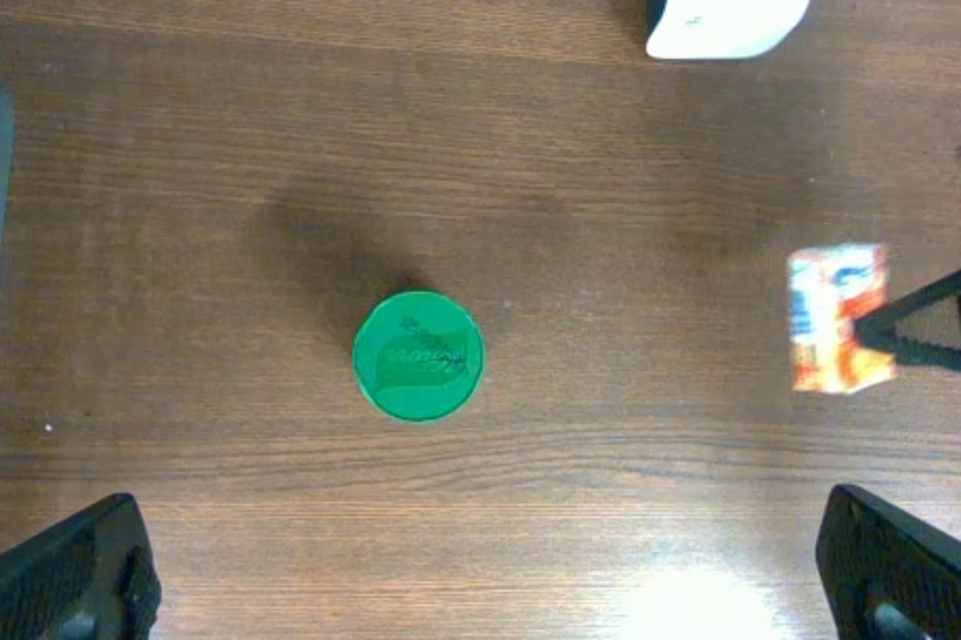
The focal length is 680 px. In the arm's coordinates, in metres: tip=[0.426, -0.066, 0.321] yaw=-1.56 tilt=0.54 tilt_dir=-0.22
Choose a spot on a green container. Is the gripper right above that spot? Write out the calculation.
Green container: pixel (418, 351)
Where the gripper would land: (417, 386)
Offset right in the image ≈ 0.000 m
Offset up in the image ≈ 0.017 m
Image right, in the arm's axes = (cos(yaw), sin(yaw)) = (cos(-1.56), sin(-1.56)) = (0.011, -1.000)
Image up, in the arm's axes = (-sin(yaw), cos(yaw)) = (1.000, 0.011)
Move = offset right · image right + offset up · image up = 0.000 · (0.011, -1.000) + 0.017 · (1.000, 0.011) = (0.017, 0.000) m
Goal = tip + move = (0.426, -0.066) + (0.017, 0.000) = (0.443, -0.066) m
Length of the move = √(0.017² + 0.000²) = 0.017 m
Lined up (within 0.02 m)? 0.017 < 0.02, so yes
